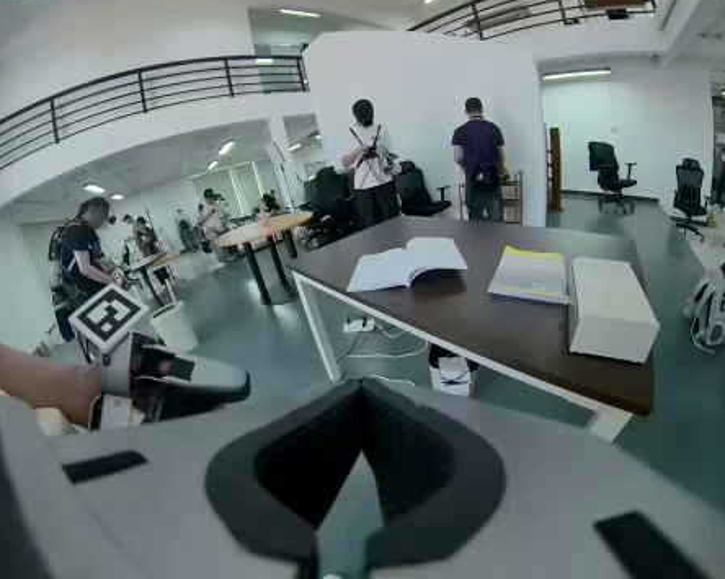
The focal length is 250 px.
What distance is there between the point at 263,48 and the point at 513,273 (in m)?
6.049

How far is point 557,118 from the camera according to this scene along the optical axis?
10.793ft

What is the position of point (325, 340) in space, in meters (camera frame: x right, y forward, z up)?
(-0.195, 1.306, -0.271)

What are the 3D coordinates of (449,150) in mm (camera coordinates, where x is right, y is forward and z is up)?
(1154, 2820, 1792)

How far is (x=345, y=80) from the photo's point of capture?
3408 millimetres

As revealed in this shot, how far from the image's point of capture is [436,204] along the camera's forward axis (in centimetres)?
301.4

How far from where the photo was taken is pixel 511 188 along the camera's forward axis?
8.025 ft

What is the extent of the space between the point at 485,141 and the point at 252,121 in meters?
4.162

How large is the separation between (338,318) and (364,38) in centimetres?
426.4

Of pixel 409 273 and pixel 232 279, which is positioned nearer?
pixel 409 273

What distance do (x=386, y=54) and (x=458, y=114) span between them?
61.19 inches

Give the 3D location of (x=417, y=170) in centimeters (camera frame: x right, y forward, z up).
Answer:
(79.5, 325.1, 170.4)

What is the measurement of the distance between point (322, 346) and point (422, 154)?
10.018 ft

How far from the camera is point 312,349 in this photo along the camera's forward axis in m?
1.828

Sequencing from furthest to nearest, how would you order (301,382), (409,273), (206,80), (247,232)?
(206,80) → (247,232) → (301,382) → (409,273)

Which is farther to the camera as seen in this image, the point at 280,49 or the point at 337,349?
the point at 280,49

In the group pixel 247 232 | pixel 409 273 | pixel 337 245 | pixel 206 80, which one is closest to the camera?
pixel 409 273

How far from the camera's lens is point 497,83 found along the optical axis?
204.3 centimetres

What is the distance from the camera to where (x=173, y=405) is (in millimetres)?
199

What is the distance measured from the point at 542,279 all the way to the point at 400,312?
391mm

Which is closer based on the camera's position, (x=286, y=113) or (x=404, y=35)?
(x=404, y=35)

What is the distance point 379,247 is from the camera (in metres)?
1.054

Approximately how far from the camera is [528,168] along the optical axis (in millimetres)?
2314
